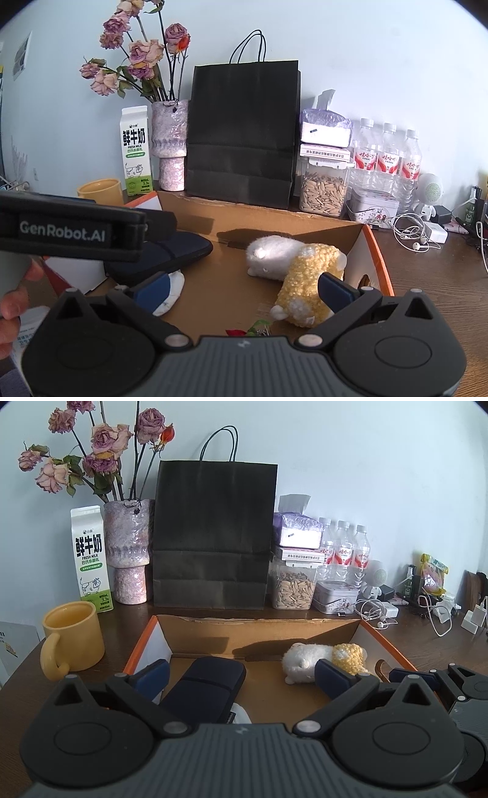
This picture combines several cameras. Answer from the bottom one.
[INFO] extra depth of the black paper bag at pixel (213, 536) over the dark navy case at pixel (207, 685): 21.9 centimeters
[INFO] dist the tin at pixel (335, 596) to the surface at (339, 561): 11.9 centimeters
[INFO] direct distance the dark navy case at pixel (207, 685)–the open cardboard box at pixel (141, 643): 8.8 centimeters
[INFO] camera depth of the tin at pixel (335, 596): 50.9 centimeters
